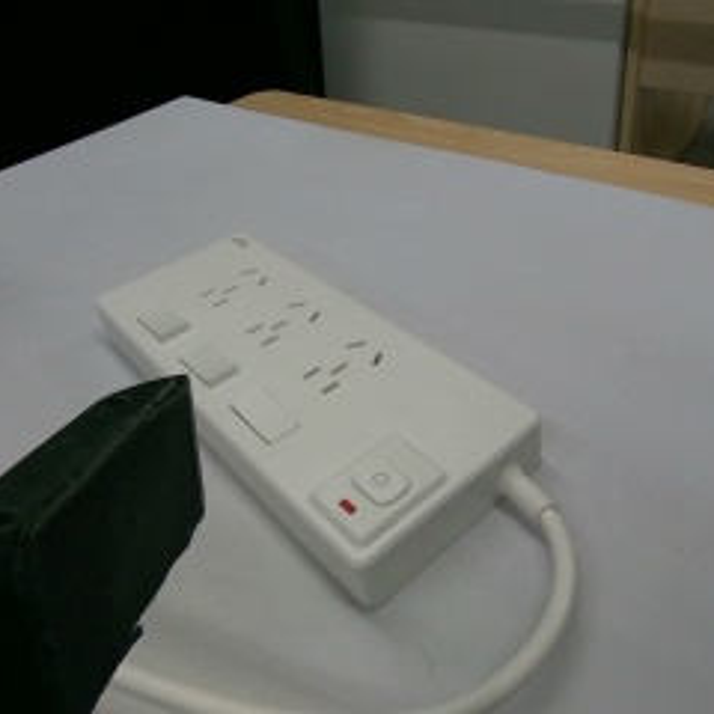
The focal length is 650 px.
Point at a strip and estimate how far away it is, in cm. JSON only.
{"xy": [316, 406], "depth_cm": 24.1}
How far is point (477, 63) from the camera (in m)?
1.526
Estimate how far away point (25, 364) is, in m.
0.318
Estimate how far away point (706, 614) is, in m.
0.193
